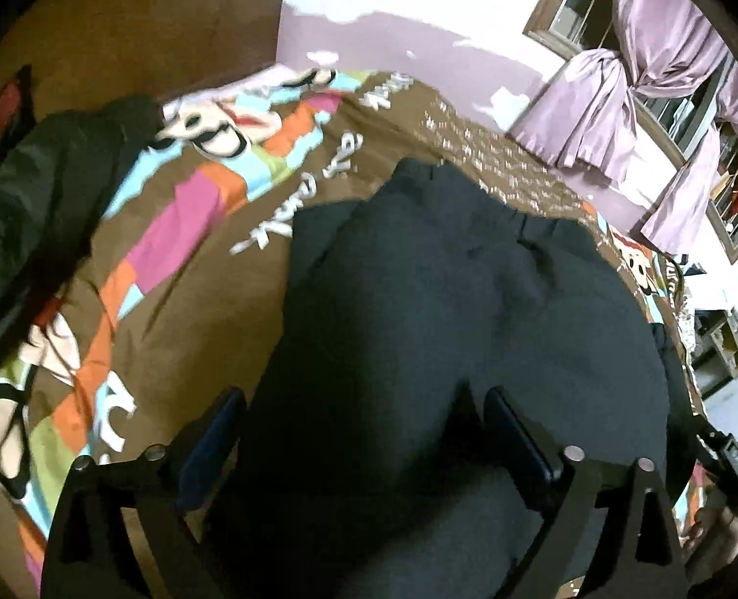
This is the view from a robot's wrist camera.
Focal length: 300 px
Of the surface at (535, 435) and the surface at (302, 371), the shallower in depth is the surface at (535, 435).
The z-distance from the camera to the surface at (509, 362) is 0.123 m.
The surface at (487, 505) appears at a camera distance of 0.079 m.
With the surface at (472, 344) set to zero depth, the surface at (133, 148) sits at 0.167 m.
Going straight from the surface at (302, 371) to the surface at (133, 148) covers 0.437 m.
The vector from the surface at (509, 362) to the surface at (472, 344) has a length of 0.021 m.
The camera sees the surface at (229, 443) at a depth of 0.083 m.
